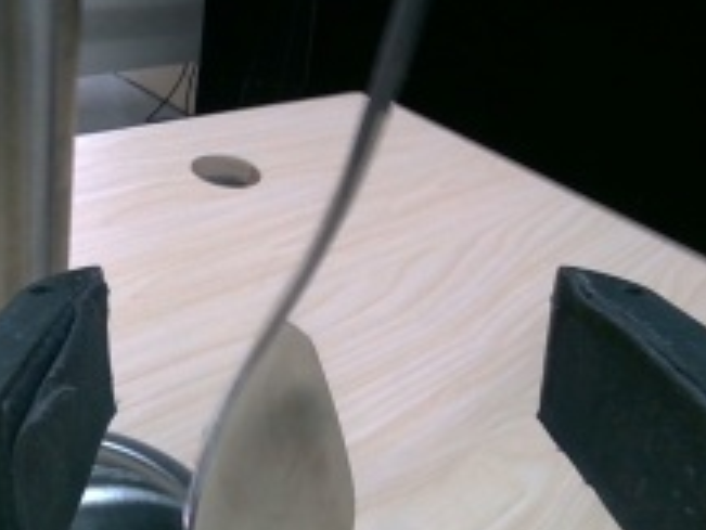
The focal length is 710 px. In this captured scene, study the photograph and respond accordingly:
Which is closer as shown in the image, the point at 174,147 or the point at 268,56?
the point at 174,147

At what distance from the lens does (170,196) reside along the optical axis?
0.432m

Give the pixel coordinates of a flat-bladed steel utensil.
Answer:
(271,515)

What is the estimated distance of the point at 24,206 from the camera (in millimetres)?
121

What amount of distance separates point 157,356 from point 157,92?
1792mm

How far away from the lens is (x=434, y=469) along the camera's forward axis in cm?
29.9

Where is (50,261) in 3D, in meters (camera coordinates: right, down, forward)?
(-0.059, -0.001, 0.130)

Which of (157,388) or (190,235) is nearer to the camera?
(157,388)

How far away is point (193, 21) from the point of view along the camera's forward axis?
1.695m

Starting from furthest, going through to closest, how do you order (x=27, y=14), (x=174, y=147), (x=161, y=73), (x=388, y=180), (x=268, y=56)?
(x=161, y=73)
(x=268, y=56)
(x=388, y=180)
(x=174, y=147)
(x=27, y=14)

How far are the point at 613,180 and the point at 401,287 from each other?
76.1cm

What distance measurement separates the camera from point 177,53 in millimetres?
1700

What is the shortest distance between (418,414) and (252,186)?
211 millimetres

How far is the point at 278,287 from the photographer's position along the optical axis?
381mm

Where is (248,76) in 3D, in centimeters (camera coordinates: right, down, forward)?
(-21.3, -38.2, 141.4)

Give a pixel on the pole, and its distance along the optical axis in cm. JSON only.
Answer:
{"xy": [24, 92], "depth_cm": 11.0}

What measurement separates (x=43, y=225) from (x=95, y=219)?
28.1 centimetres

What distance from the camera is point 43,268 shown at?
5.12 inches

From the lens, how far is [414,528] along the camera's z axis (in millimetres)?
272
